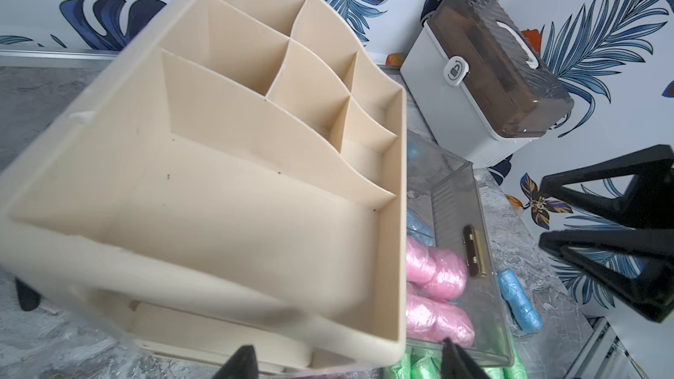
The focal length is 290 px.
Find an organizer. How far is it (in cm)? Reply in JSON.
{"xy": [200, 207], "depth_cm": 14.9}
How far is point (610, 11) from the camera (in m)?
0.552
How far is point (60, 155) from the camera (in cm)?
8.8
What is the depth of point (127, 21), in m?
0.436
